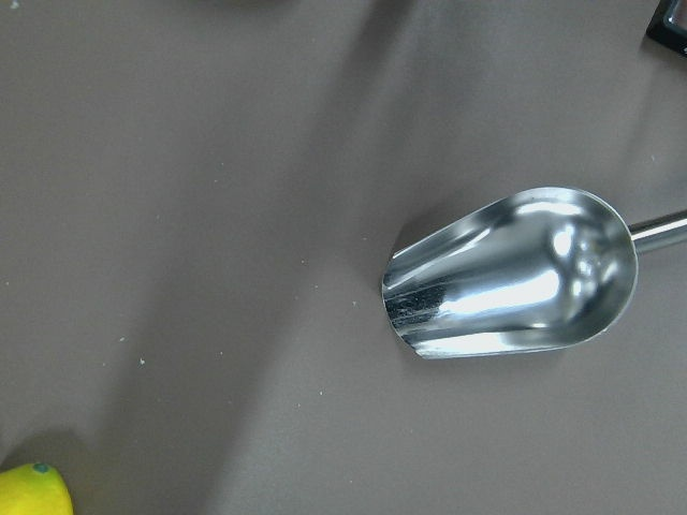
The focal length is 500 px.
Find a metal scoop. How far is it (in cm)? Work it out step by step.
Location: (515, 275)
Edge pixels: (382, 287), (638, 258)
Apparent size = √((638 - 382)² + (287 - 258)²) = 258 px
True size ≈ 15.2 cm
Distance = focal length × true size / apparent size = 500 × 15.2 / 258 = 29.5 cm
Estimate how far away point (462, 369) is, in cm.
32.3
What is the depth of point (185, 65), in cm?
32.1
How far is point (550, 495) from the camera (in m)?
0.322
